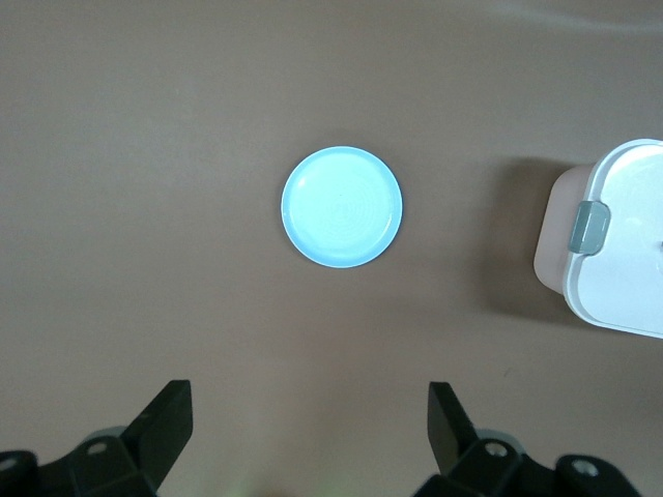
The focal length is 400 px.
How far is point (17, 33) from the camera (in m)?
0.593
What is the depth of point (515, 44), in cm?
60.4
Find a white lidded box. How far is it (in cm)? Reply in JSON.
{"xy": [622, 239], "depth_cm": 49.2}
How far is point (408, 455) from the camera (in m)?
0.694
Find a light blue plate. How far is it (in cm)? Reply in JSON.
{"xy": [342, 207], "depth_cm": 62.7}
